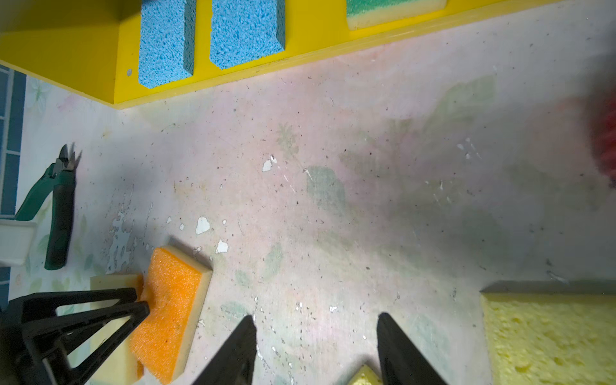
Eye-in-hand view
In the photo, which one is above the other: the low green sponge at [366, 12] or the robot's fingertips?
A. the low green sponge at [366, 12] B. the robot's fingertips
A.
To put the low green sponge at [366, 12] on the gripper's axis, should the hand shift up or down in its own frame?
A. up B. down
A.
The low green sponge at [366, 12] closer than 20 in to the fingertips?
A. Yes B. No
A.
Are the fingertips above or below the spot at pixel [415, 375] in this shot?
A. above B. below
A.
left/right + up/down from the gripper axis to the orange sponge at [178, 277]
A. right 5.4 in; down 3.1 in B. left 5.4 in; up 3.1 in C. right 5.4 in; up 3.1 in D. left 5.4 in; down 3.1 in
D.
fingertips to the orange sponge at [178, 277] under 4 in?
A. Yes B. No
B.
